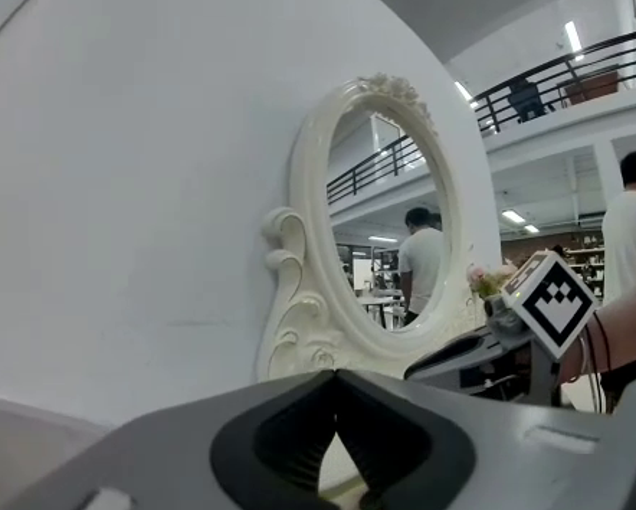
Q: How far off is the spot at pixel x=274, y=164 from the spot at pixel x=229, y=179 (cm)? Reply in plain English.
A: The estimated distance from the spot at pixel x=274, y=164 to the spot at pixel x=229, y=179 is 8.2 cm.
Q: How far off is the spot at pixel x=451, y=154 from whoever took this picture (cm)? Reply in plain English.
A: The estimated depth of the spot at pixel x=451, y=154 from the camera is 65.3 cm.
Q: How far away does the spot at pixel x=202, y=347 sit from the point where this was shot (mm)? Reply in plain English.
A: In camera coordinates, the spot at pixel x=202, y=347 has a depth of 285 mm.
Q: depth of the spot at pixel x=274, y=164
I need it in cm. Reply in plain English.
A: From the lens, the spot at pixel x=274, y=164 is about 36.6 cm away.
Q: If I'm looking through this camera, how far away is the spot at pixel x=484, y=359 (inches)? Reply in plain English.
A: Along the camera's viewing axis, the spot at pixel x=484, y=359 is 5.8 in out.
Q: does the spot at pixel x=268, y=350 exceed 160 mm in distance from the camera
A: Yep.
